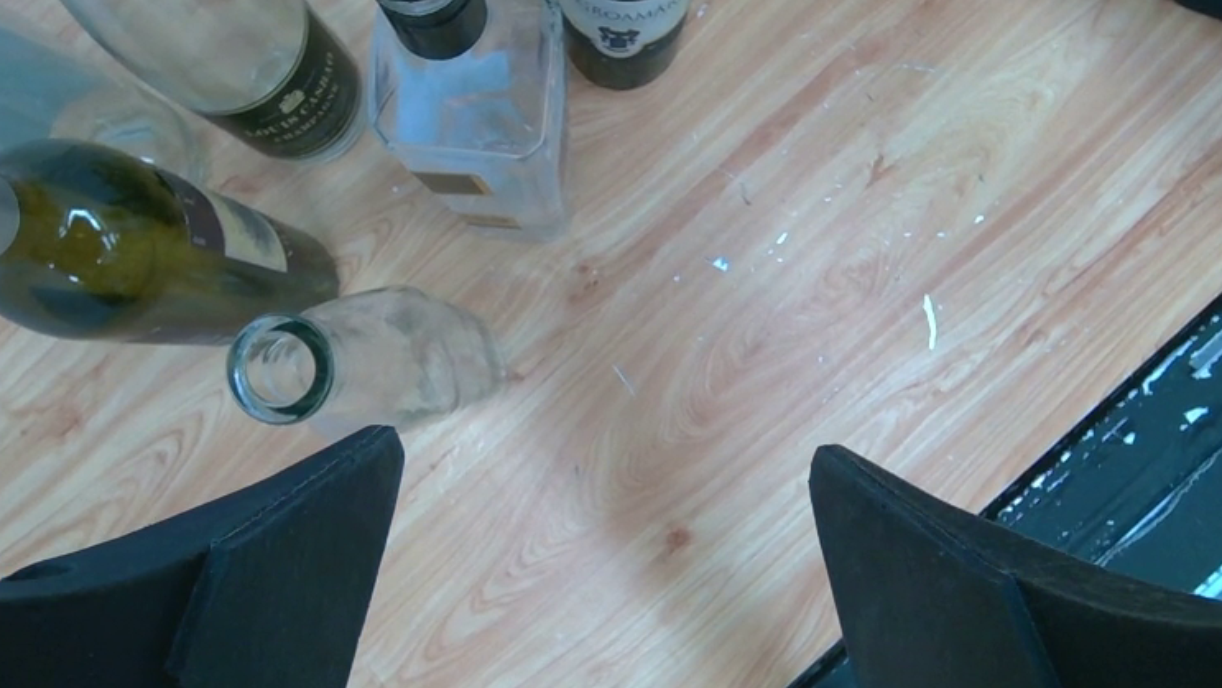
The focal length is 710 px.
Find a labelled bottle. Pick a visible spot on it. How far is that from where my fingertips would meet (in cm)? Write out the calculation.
Where the fingertips would meet: pixel (602, 448), depth ≈ 14.9 cm
Labelled bottle: pixel (102, 252), depth ≈ 24.5 cm
Forward = object depth − fingertip depth = 24.5 − 14.9 = 9.6 cm
Right of the fingertips ≈ -17.5 cm
Down from the fingertips ≈ -5.6 cm
Distance = √(forward² + right² + down²) = √(9.6² + (-17.5)² + (-5.6)²) = 20.7 cm
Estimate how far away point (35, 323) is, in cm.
24.7
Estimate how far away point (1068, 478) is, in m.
0.444
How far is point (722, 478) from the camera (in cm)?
44.3
